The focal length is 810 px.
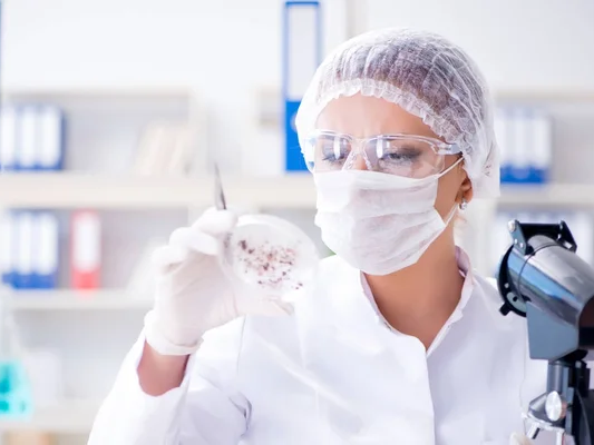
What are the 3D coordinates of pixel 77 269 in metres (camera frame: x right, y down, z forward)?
(-1.02, 0.22, 3.75)

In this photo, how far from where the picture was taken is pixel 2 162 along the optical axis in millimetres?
3559

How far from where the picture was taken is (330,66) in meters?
1.35

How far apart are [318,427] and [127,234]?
2816 millimetres

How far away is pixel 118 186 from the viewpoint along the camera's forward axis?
1668 millimetres

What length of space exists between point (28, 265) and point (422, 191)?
8.91 feet

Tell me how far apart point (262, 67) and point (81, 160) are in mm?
990

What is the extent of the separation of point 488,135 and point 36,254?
8.79 ft

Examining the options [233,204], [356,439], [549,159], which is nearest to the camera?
[356,439]

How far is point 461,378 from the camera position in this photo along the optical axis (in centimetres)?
131

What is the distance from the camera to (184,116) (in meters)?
3.98

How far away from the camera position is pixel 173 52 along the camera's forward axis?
3.98 metres

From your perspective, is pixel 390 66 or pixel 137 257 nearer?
pixel 390 66

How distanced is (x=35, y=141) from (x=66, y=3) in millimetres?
819

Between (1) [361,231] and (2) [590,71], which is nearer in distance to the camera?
(1) [361,231]

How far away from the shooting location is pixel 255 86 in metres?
3.74

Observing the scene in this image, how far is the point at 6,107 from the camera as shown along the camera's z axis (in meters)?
3.70

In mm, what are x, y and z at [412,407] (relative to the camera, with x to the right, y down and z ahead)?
(180, 288, 1262)

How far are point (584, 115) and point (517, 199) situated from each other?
68 cm

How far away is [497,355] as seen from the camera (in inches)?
52.7

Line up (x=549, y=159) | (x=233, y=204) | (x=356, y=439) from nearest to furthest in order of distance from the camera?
1. (x=356, y=439)
2. (x=233, y=204)
3. (x=549, y=159)

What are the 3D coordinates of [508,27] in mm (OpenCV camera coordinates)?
(1037, -957, 3986)
